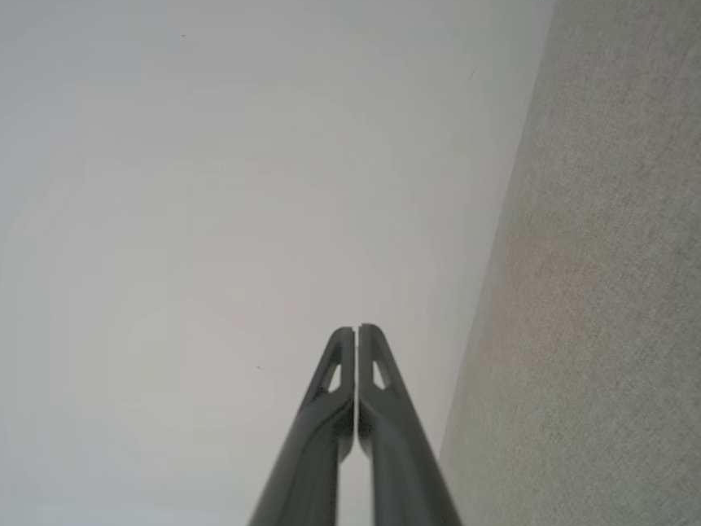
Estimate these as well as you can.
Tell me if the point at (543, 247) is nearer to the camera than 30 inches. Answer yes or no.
yes
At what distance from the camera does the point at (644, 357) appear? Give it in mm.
The depth is 187 millimeters.
